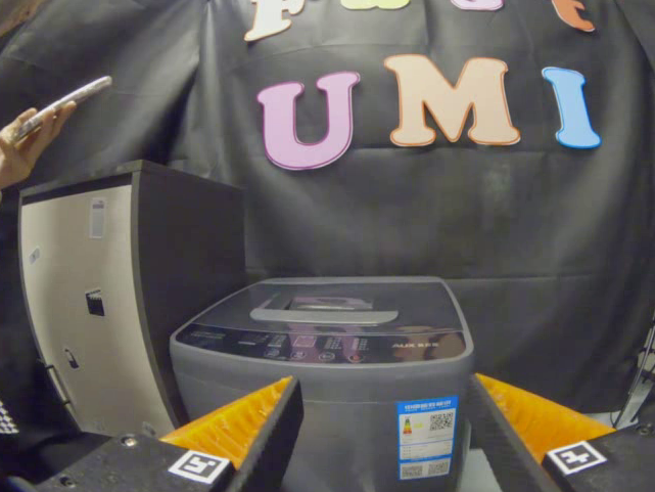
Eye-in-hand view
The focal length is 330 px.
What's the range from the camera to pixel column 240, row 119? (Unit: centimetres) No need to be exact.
87
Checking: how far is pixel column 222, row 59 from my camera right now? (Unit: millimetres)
889
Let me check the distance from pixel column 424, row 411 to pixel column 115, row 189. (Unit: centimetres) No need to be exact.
46
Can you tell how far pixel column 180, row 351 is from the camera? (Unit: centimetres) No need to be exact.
35
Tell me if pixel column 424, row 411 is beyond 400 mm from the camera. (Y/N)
N
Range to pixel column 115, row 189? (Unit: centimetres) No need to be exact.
37
